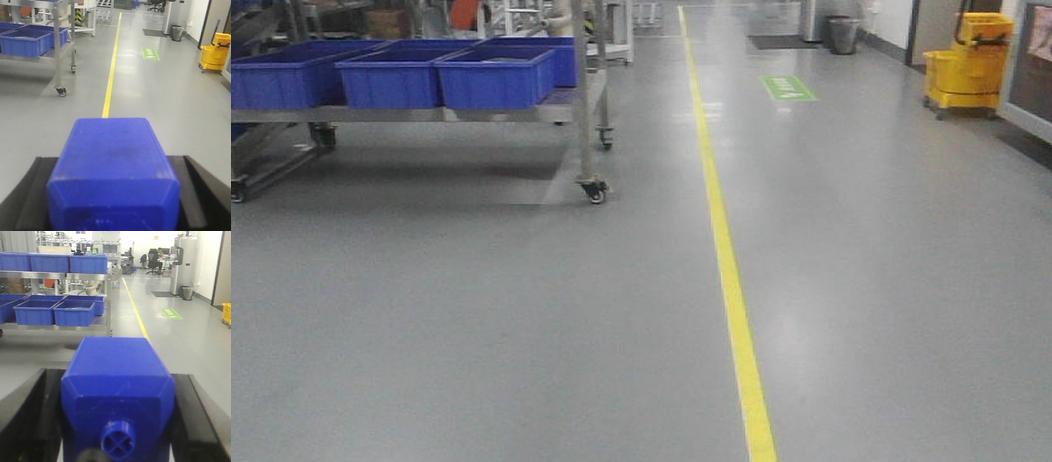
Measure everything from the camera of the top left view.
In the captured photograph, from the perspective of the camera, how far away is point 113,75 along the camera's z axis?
3028 mm

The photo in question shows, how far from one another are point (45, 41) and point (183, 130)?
146.1 centimetres

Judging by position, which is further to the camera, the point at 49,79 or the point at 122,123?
the point at 49,79

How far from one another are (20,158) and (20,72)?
1.557 meters

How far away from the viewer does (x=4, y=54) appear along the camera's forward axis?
217.0cm

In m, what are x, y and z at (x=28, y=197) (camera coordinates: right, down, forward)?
(-0.029, 0.027, 0.085)

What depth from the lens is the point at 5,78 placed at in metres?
2.684

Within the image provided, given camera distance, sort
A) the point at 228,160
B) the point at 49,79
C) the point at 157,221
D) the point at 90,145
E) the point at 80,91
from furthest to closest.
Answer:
the point at 49,79 → the point at 80,91 → the point at 228,160 → the point at 90,145 → the point at 157,221

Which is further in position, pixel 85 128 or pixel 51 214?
pixel 85 128

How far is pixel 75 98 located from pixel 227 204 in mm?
2363

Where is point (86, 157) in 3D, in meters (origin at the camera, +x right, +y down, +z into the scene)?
(-0.010, 0.015, 0.090)

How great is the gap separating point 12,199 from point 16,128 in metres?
1.924

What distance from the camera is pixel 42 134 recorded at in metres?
1.837

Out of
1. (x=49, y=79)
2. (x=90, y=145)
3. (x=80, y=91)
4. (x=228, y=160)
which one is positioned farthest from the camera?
(x=49, y=79)

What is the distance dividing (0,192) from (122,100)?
140.2 cm

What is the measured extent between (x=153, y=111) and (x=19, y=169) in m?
1.272

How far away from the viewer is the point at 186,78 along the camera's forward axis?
3.153 m

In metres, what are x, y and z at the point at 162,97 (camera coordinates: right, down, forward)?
(0.489, -0.187, 2.595)

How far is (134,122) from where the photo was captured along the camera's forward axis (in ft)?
0.375

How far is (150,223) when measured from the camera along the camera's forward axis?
0.233 feet

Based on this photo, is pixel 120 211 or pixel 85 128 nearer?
pixel 120 211

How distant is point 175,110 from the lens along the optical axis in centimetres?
237.0

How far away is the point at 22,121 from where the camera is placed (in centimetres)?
197.1
